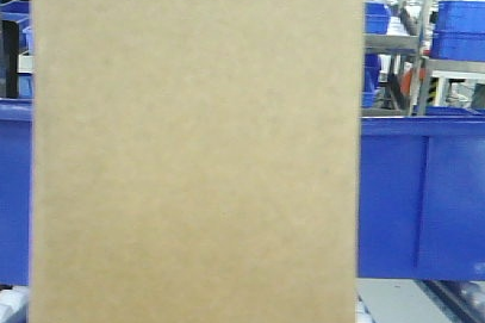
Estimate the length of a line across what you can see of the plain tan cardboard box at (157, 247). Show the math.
Real size: about 4.3 cm
Opposite edges: (32, 246), (355, 251)
Size in pixels = sqrt((355 - 32)^2 + (251 - 246)^2) = 323 px
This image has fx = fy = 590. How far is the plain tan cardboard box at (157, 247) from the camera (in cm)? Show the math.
Depth = focal length * real size / size in pixels = 590 * 4.3 / 323 = 7.9 cm
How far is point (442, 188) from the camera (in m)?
0.591
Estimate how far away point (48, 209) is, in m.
0.074
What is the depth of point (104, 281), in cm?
7.4
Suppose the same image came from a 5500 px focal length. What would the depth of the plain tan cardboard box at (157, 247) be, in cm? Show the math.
Depth = focal length * real size / size in pixels = 5500 * 4.3 / 323 = 73.2 cm
